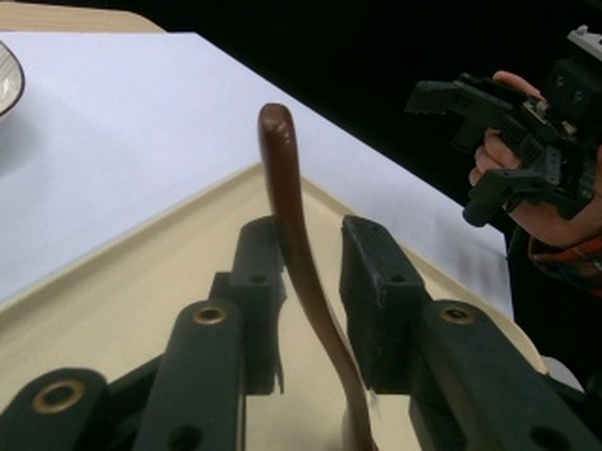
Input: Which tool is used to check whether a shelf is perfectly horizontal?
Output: A spirit level
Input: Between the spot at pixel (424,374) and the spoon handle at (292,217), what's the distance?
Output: approximately 4 centimetres
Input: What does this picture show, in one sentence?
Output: A dark gripper has its jaws on either side of a long brown utensil-like stick above a cream tray, while a hand holds another dark gripper device at the right.
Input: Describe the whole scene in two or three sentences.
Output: A cream tray sits on a white surface, with a slender, glossy brown stick-like object rising between two dark gripper jaws in the foreground. On the right, a hand with a plaid sleeve holds another dark mechanical device against a black background. The edge of a pale dish with a dark rim peeks in at the left.
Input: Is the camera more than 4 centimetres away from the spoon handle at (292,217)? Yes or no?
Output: yes
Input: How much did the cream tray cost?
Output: Can't tell from the photo.
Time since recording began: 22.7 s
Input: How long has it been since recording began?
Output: 22.7 seconds
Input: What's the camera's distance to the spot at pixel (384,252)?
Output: approximately 9 centimetres
